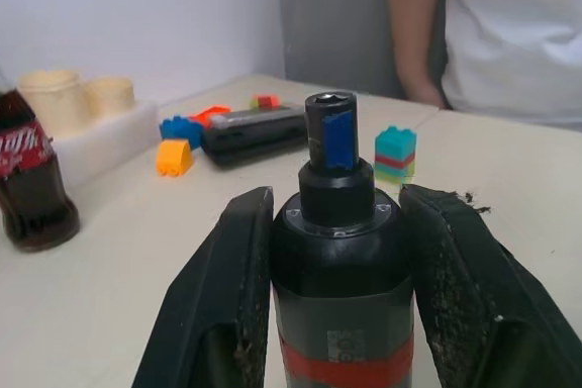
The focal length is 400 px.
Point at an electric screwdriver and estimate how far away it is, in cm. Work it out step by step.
Position in the image: (342, 251)
Opposite edges: (272, 247), (405, 247)
Apparent size = 405 - 272 = 133 px
True size: about 2.9 cm
Distance = focal length * true size / apparent size = 400 * 2.9 / 133 = 8.7 cm
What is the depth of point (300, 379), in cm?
9.5
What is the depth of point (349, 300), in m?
0.081
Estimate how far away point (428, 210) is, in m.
0.079
